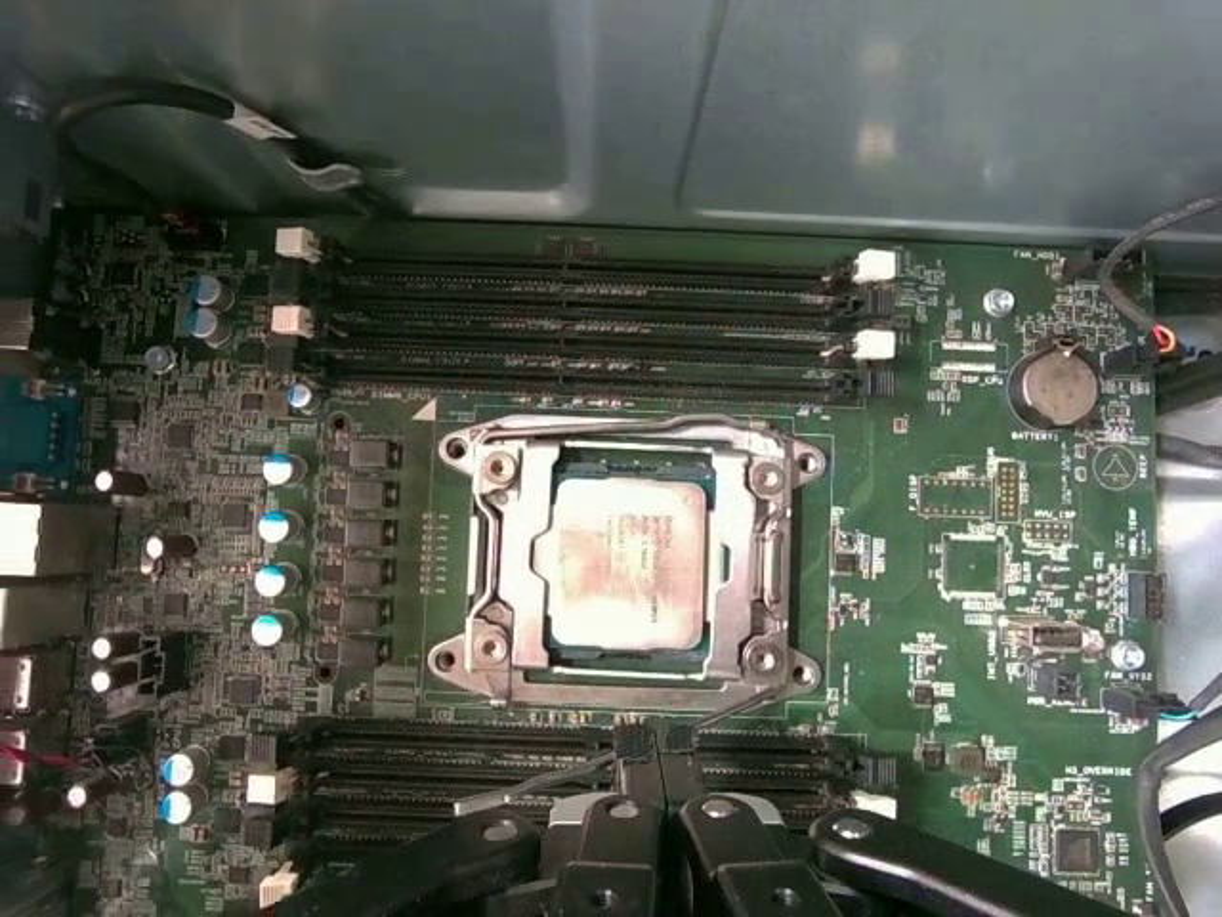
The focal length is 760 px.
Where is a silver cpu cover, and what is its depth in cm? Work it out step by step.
Position in the image: (604, 564)
Edge pixels: (471, 556), (790, 565)
Span in the image = sqrt((790 - 471)**2 + (565 - 556)**2) = 319 px
Real span ~ 8.3 cm
Depth = focal length * real span / span in the image = 760 * 8.3 / 319 = 19.8 cm
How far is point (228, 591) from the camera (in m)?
0.20
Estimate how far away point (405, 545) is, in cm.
20.1
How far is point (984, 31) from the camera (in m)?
0.12
